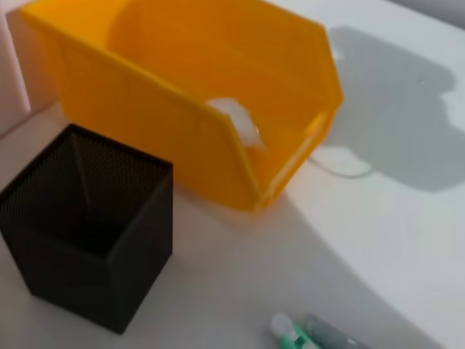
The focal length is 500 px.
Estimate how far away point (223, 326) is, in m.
0.35
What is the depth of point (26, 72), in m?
0.42
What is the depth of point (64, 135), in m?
0.31
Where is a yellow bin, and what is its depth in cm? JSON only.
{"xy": [207, 75], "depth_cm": 49.4}
